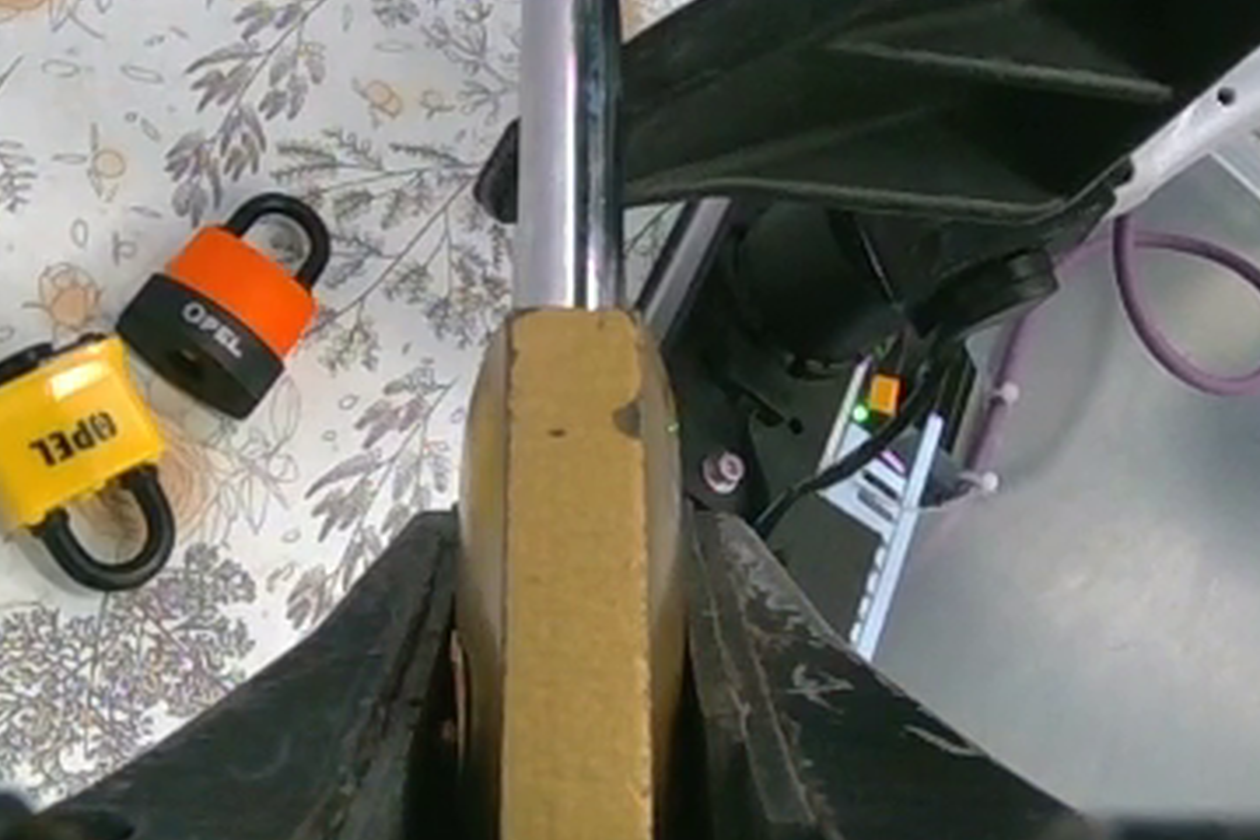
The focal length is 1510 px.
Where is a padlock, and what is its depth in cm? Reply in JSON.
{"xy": [218, 313], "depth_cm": 42.6}
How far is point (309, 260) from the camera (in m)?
0.47
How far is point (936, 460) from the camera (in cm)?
58.0
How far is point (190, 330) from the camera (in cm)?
42.0
